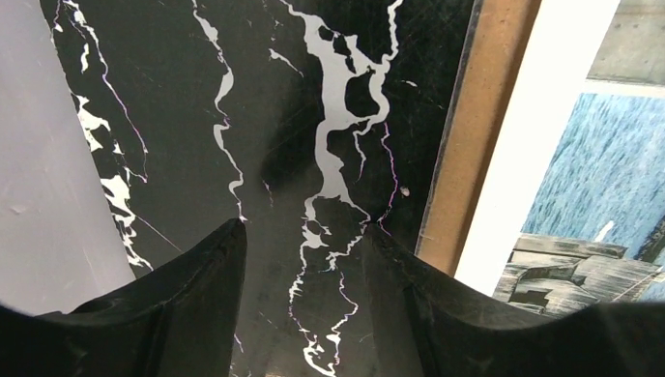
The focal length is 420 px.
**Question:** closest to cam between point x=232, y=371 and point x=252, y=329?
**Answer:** Point x=252, y=329.

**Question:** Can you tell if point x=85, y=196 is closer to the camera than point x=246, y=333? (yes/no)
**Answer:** Yes.

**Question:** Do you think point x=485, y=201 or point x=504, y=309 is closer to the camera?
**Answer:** Point x=504, y=309.

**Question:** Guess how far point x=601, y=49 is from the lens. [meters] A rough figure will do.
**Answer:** 0.09m.

